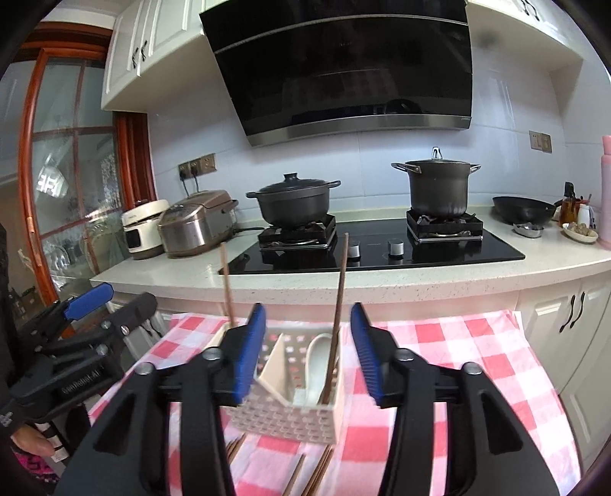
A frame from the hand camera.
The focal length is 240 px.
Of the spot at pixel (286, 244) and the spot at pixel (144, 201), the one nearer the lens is the spot at pixel (286, 244).
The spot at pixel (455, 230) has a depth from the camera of 56.5 cm.
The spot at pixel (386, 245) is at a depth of 61.1 cm.
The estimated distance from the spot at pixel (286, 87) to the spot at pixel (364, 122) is 31.1 cm.
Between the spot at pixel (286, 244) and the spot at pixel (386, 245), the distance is 28.7 cm.
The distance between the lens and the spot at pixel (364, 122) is 76.0 cm.
